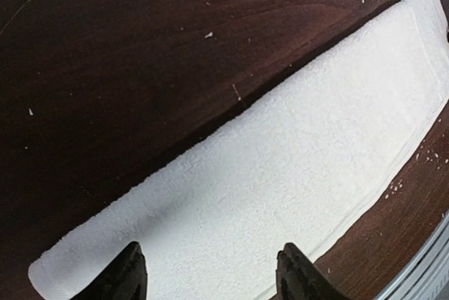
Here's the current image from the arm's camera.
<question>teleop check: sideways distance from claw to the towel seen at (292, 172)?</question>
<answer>right: 5.4cm</answer>
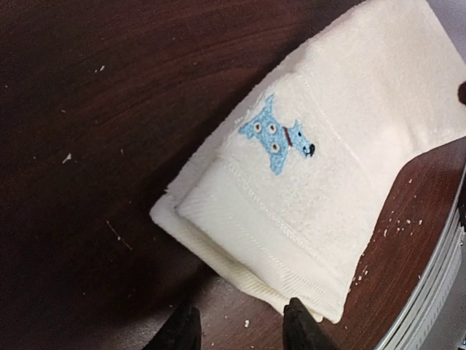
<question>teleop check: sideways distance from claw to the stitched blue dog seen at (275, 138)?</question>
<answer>right: 1.7cm</answer>
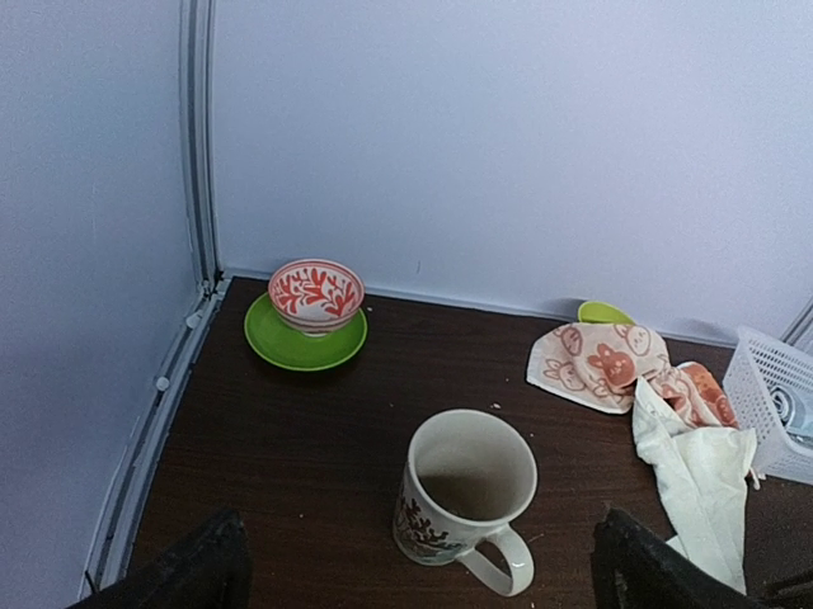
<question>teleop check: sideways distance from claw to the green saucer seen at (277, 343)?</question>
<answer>left: 17.1cm</answer>
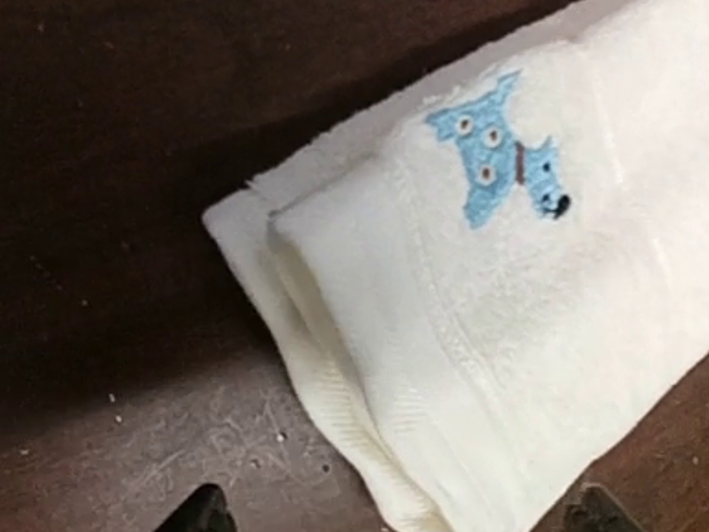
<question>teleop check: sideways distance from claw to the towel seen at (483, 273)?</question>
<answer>right: 2.1cm</answer>
